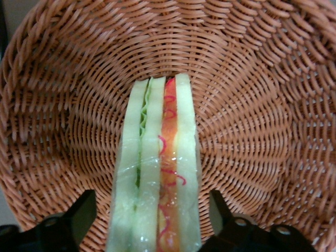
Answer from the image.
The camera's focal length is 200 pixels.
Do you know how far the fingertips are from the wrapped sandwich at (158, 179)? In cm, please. Roughly 4.9 cm
